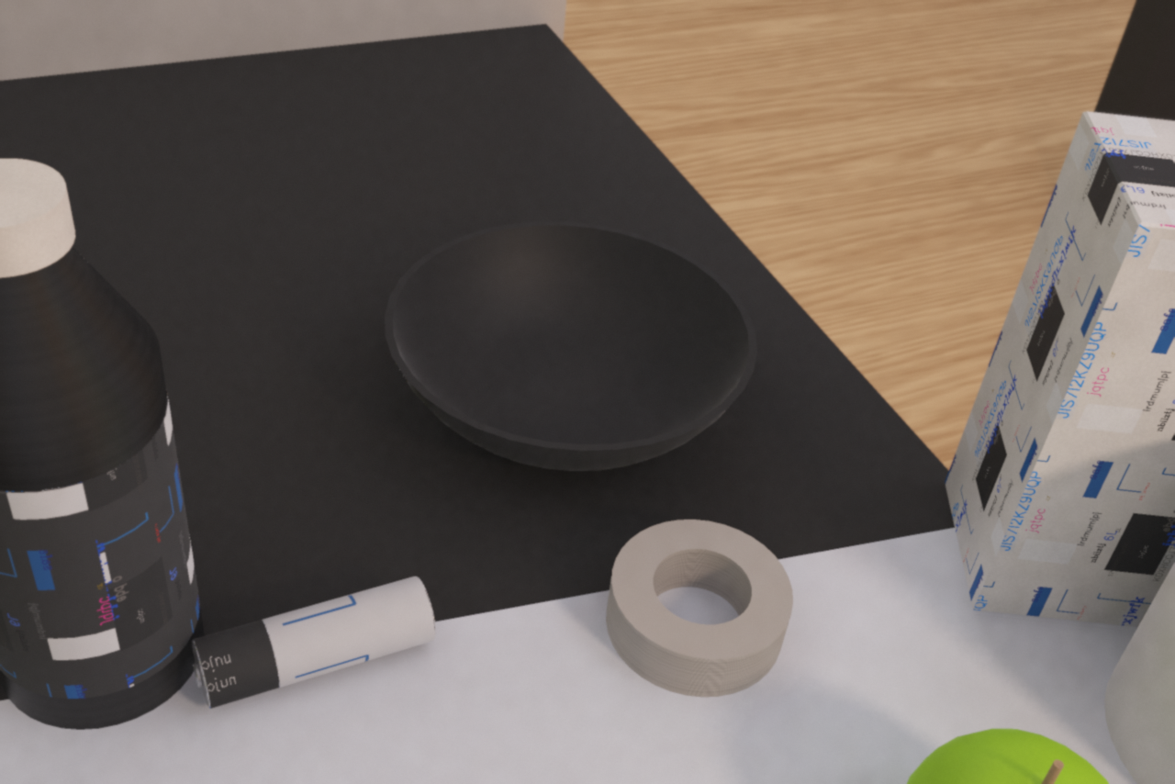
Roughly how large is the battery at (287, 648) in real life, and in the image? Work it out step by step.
Actual size ~ 7.1 cm
Edges: (195, 675), (431, 608)
Size in pixels = sqrt((431 - 195)**2 + (675 - 608)**2) = 245 px
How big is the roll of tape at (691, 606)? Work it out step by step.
Actual size ~ 5.6 cm
Edges: (611, 586), (785, 630)
Size in pixels = sqrt((785 - 611)**2 + (630 - 586)**2) = 179 px
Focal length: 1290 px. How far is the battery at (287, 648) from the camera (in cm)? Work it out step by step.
Depth = focal length * actual size / size in pixels = 1290 * 7.1 / 245 = 37.4 cm
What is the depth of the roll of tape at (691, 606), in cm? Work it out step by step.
Depth = focal length * actual size / size in pixels = 1290 * 5.6 / 179 = 40.4 cm
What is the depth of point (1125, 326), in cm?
36.3
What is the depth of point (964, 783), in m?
0.329
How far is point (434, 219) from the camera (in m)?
0.597
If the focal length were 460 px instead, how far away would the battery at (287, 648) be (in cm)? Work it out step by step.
Depth = focal length * actual size / size in pixels = 460 * 7.1 / 245 = 13.3 cm
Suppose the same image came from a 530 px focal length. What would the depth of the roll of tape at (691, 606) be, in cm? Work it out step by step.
Depth = focal length * actual size / size in pixels = 530 * 5.6 / 179 = 16.6 cm
